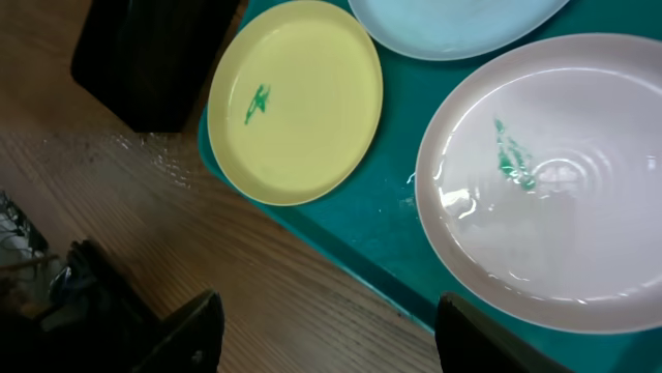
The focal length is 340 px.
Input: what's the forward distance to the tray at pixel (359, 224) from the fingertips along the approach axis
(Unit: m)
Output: around 0.180 m
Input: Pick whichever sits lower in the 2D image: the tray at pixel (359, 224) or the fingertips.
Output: the fingertips
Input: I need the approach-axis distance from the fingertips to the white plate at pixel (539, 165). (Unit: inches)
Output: around 5.7 in
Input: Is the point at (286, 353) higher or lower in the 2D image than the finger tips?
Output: lower
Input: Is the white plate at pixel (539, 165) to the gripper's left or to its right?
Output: right
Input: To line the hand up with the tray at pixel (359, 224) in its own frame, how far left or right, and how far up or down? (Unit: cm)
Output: right 2.6 cm, then down 8.1 cm
